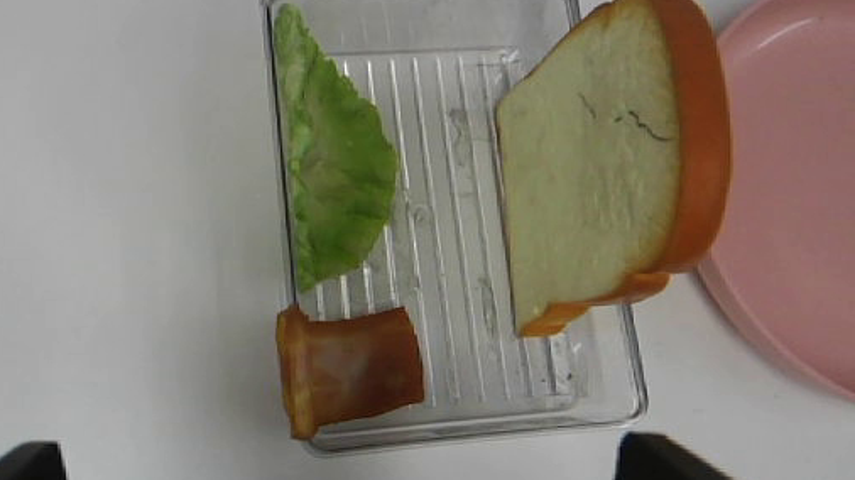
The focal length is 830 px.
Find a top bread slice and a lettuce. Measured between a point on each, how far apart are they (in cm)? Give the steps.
Top bread slice: at (614, 129), depth ≈ 28.5 cm
Lettuce: at (338, 154), depth ≈ 37.2 cm
Gap in the image plane ≈ 9.4 cm
Depth gap = 37.2 - 28.5 = 8.7 cm
Straight-line distance = √(gap in the image plane² + depth gap²) = √(9.4² + 8.7²) = 12.8 cm
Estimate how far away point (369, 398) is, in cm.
35.0
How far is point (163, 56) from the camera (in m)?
0.377
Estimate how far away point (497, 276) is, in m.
0.375
